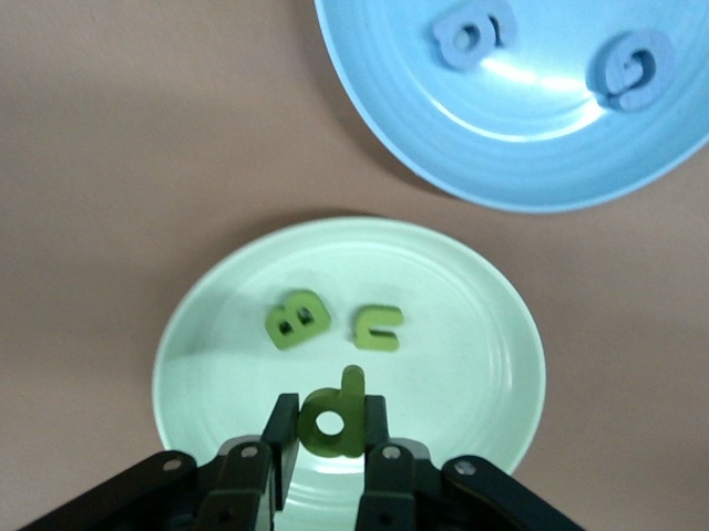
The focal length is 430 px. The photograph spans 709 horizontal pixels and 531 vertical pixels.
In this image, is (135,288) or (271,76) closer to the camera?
(271,76)

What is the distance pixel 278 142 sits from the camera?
0.198 m

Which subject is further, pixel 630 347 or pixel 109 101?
pixel 630 347

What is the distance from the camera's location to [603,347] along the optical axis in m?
0.245

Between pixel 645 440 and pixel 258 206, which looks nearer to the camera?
pixel 258 206

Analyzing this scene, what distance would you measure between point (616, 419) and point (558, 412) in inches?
1.53

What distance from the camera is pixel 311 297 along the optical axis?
20.9 cm

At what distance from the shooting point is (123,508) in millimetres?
93

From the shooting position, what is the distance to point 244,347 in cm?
21.9

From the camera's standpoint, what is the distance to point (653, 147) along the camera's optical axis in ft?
0.654

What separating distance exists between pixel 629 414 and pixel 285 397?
225 millimetres

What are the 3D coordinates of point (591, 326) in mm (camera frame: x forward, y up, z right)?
(240, -32, 131)

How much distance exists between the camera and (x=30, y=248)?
0.206 m

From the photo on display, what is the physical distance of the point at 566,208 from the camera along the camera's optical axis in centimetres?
19.3

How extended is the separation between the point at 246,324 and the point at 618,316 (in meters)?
0.204

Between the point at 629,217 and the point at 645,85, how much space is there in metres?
0.064

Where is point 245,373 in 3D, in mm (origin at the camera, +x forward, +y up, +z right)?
(224, -54, -59)
